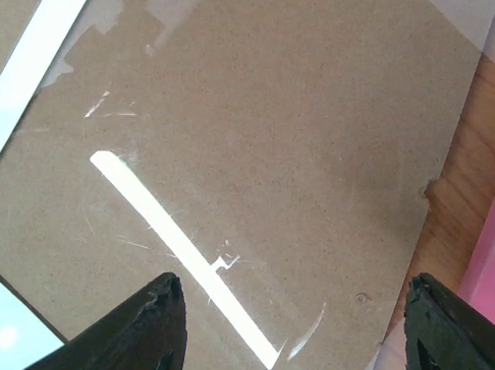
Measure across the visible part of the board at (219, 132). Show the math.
Actual size: about 18.8 cm
Edges: (69, 48), (416, 243)
Apparent size = sqrt((416 - 69)^2 + (243 - 48)^2) = 398 px
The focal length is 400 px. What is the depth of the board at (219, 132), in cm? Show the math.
Distance = focal length * actual size / apparent size = 400 * 18.8 / 398 = 18.9 cm
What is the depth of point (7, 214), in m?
0.205
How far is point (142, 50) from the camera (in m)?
0.190
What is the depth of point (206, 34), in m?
0.183
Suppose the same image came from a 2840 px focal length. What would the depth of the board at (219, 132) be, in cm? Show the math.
Distance = focal length * actual size / apparent size = 2840 * 18.8 / 398 = 134.2 cm
